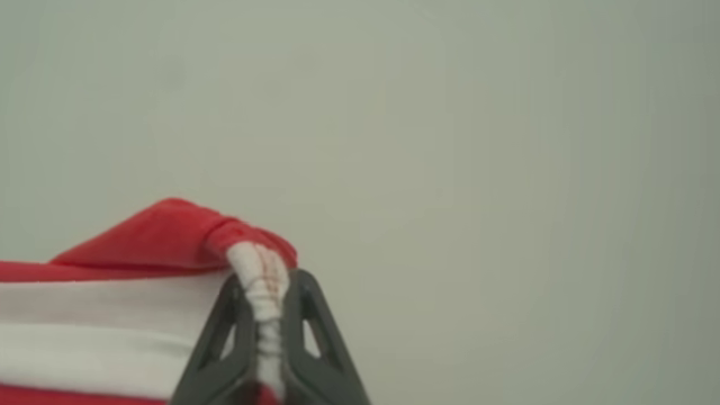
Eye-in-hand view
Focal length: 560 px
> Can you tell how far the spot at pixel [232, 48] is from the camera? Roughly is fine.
~45 cm
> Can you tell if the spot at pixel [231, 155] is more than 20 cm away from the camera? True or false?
true
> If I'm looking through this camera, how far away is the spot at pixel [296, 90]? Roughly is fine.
~45 cm
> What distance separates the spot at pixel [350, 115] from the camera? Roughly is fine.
~45 cm
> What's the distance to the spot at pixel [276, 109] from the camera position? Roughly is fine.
~45 cm
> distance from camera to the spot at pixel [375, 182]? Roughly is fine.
~45 cm
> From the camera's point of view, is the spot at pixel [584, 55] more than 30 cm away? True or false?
true
